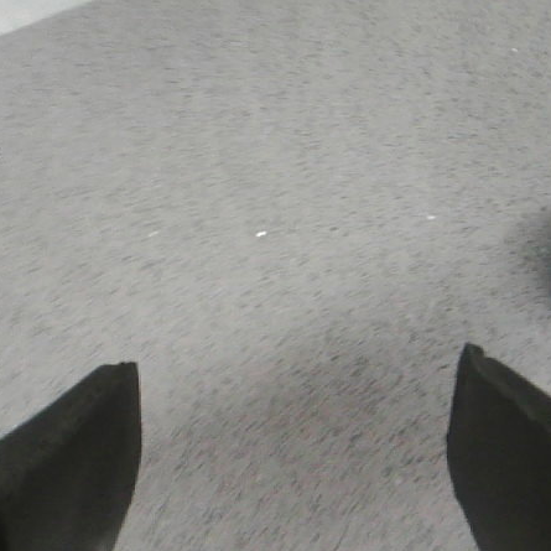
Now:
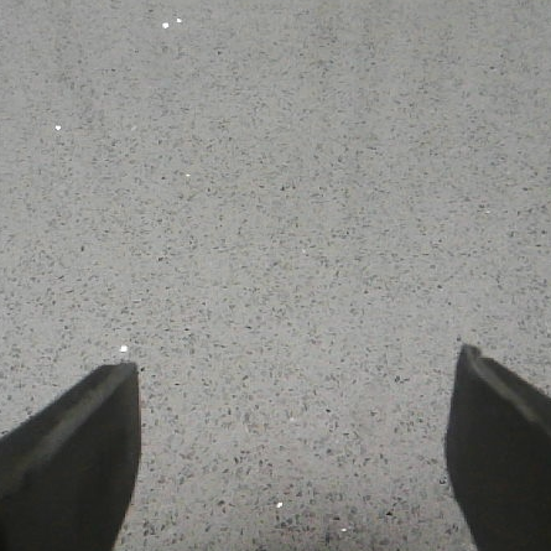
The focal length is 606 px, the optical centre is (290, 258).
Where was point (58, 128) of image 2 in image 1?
out of view
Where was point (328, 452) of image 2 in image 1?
out of view
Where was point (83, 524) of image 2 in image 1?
on the gripper
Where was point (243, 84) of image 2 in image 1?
[69, 320]
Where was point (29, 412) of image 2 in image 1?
out of view
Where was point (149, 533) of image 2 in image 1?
out of view
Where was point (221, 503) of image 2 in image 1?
out of view
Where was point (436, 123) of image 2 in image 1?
[287, 327]
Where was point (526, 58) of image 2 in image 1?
[369, 204]
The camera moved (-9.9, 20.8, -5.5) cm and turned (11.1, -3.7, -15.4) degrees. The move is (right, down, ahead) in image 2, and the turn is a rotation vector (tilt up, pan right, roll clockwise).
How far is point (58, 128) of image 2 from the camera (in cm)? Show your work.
Same point in image 1: out of view, so can't triangulate
Depth ≈ 42.7 cm
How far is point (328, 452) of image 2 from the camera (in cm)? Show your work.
Same point in image 1: out of view, so can't triangulate
Depth ≈ 28.8 cm
